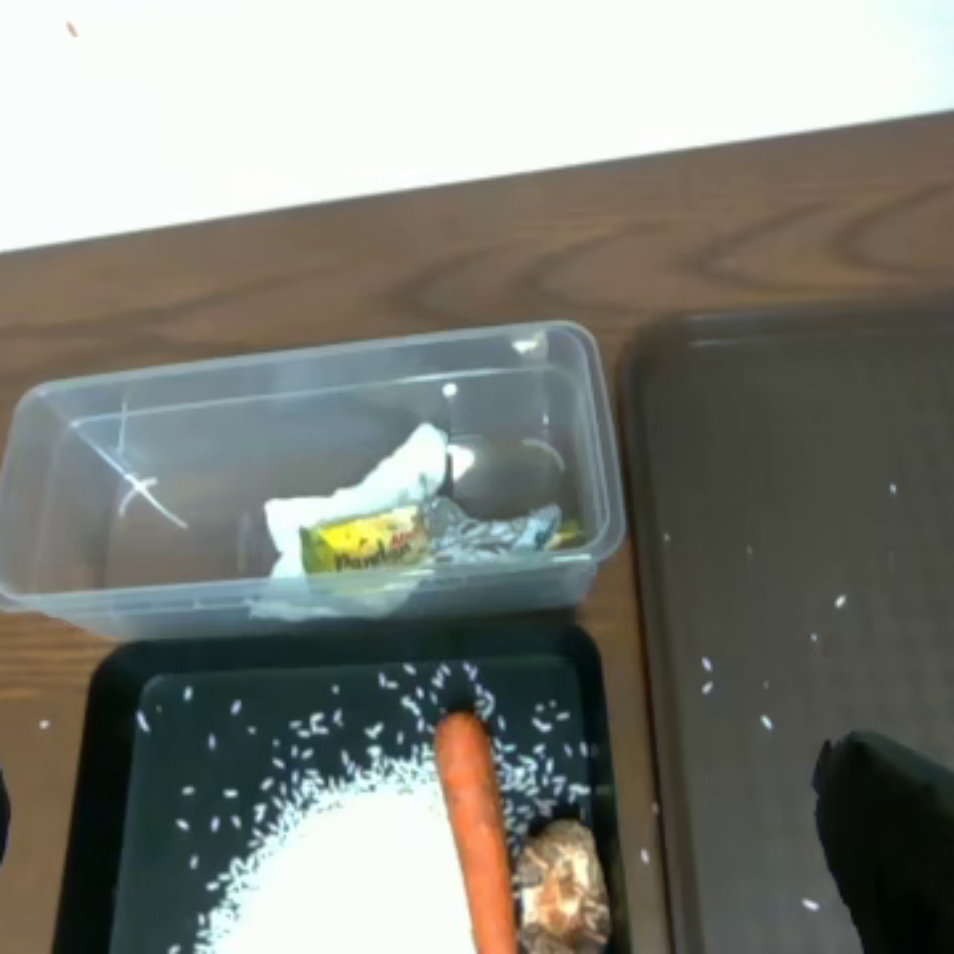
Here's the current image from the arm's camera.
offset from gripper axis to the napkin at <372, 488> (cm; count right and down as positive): (-2, 16)
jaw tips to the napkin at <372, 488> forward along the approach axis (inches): 15
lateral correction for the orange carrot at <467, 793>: right
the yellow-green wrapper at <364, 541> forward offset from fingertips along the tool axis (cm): 33
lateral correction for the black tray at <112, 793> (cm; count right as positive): -16
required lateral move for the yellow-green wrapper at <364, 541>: left
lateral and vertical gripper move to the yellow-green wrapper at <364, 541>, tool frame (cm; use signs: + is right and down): (-3, 16)
